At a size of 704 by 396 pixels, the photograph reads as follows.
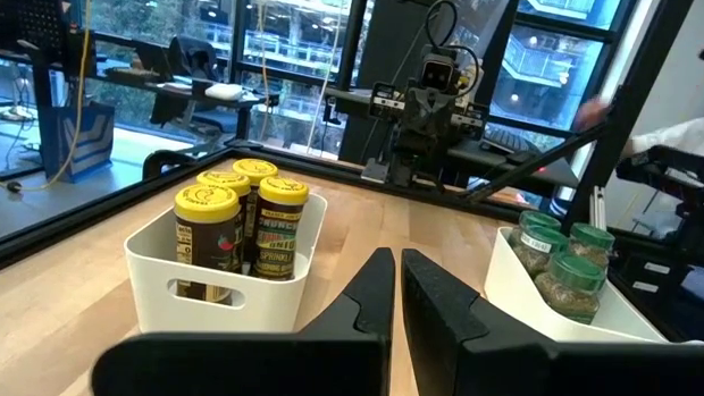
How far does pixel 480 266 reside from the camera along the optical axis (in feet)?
1.741

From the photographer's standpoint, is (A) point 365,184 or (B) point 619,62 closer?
(A) point 365,184

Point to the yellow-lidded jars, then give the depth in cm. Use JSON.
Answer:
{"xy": [281, 226], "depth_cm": 35.9}

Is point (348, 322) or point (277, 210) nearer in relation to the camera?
point (348, 322)

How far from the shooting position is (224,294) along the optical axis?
1.062ft

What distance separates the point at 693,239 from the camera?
70.6 cm

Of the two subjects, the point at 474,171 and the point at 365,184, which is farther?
the point at 474,171

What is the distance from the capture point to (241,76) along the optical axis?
11.505ft

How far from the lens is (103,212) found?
453 millimetres

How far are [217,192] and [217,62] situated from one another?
138.75 inches

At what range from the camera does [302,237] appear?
0.455m

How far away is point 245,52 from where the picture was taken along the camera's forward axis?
3450mm

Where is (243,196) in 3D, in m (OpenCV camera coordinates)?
(-0.106, -0.001, 0.359)

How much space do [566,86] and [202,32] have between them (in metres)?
3.401

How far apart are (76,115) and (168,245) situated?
2810mm

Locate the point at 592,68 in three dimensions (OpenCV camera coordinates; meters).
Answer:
(2.210, -1.191, 3.357)

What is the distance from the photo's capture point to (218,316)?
0.910ft

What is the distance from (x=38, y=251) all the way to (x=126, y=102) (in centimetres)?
343.0
